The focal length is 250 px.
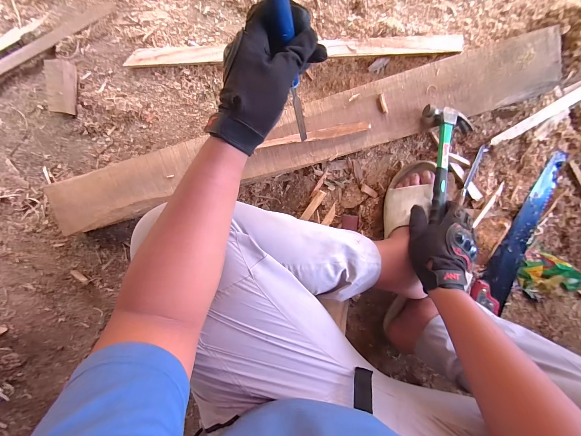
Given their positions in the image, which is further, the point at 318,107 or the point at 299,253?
the point at 318,107

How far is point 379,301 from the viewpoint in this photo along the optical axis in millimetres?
623

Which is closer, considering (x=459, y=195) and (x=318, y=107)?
(x=318, y=107)

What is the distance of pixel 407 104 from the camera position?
498 mm

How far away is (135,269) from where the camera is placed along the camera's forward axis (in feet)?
0.90

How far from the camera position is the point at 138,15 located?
0.53 meters

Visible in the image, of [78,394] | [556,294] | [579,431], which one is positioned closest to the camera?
[78,394]

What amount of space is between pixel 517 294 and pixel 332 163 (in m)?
0.55

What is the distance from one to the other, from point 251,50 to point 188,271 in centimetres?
24.6

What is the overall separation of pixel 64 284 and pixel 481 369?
85.5cm

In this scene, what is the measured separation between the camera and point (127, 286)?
0.886 ft

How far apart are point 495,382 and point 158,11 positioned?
88.1 cm

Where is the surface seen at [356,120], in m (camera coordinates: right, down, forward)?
(0.135, -0.199, 0.508)

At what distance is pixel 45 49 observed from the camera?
0.54 metres

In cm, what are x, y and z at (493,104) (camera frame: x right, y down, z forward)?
(40.8, -22.8, 49.9)

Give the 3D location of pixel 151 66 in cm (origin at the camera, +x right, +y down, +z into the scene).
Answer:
(-30.3, -33.2, 54.1)

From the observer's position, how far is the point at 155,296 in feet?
0.90

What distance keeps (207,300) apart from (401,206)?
0.41 metres

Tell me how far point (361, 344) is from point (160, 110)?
727 mm

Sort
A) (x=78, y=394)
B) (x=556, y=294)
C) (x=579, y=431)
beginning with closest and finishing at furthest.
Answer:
(x=78, y=394), (x=579, y=431), (x=556, y=294)

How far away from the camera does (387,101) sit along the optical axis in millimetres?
496

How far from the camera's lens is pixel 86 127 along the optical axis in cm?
55.2

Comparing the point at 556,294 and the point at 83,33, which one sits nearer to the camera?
the point at 83,33
